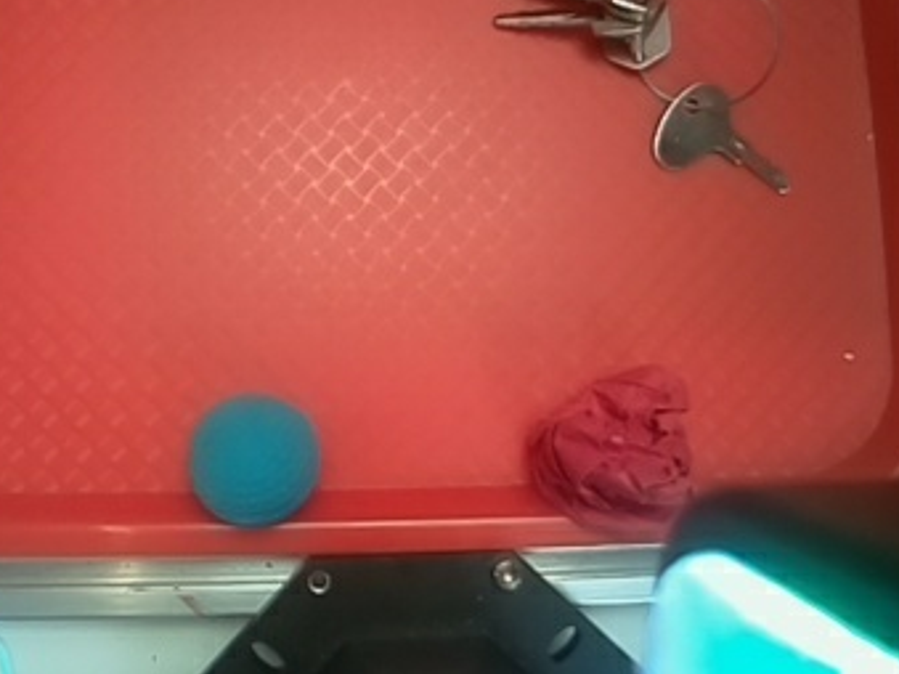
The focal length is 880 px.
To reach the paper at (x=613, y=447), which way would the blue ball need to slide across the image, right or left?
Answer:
right
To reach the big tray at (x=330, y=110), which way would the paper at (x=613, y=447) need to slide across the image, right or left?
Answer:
left
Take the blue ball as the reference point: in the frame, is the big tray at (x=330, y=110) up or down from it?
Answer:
up
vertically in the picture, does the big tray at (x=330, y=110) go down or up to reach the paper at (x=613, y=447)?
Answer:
down
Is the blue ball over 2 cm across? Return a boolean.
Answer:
true
